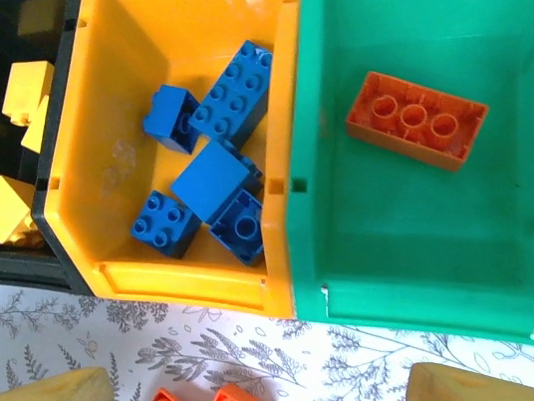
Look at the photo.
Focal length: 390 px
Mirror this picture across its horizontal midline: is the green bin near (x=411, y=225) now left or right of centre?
right
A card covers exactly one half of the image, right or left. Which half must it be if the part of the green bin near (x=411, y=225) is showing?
left
